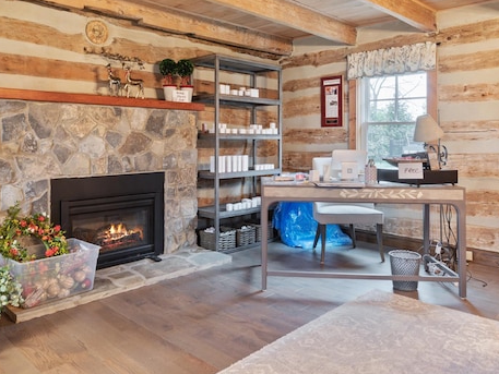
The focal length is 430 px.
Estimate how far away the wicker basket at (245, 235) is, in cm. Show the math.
Endpoints: (246, 225), (246, 246)
Actual size: about 23.5 cm
Apparent size = 246 - 225 = 21 px
Distance = focal length * actual size / apparent size = 430 * 23.5 / 21 = 481.2 cm
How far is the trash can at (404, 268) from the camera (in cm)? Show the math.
Endpoints: (404, 249), (404, 292)
Actual size: about 33.9 cm
Apparent size = 292 - 249 = 43 px
Distance = focal length * actual size / apparent size = 430 * 33.9 / 43 = 339.0 cm
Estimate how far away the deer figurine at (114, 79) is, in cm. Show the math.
Endpoints: (110, 63), (113, 95)
Actual size: about 30.9 cm
Apparent size = sqrt((113 - 110)^2 + (95 - 63)^2) = 32 px
Distance = focal length * actual size / apparent size = 430 * 30.9 / 32 = 415.2 cm
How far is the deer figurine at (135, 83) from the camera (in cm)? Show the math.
Endpoints: (129, 67), (129, 97)
Actual size: about 29.3 cm
Apparent size = 97 - 67 = 30 px
Distance = focal length * actual size / apparent size = 430 * 29.3 / 30 = 420.0 cm
